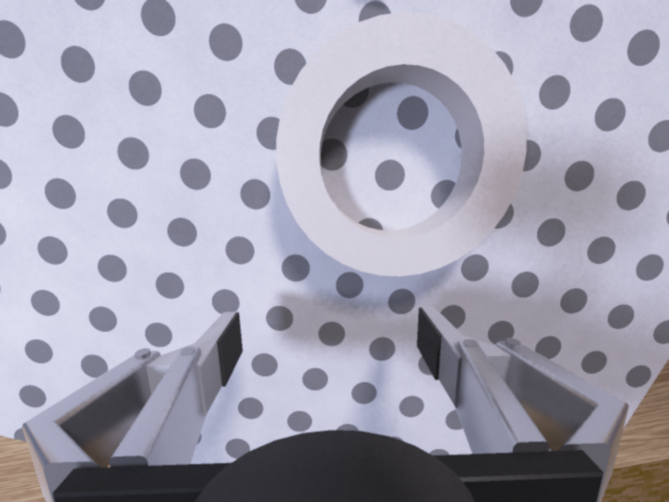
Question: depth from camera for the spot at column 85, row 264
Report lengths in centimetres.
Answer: It's 17.0 centimetres away.

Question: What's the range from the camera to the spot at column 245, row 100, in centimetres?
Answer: The depth is 15.2 centimetres.

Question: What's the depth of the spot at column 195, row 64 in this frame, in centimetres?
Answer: It's roughly 14.8 centimetres from the lens.

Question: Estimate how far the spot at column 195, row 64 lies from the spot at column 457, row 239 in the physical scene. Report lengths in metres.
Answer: Around 0.156 metres, point to point.

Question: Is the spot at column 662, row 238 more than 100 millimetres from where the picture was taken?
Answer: Yes

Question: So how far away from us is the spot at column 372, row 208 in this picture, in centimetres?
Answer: Somewhere near 16.6 centimetres.

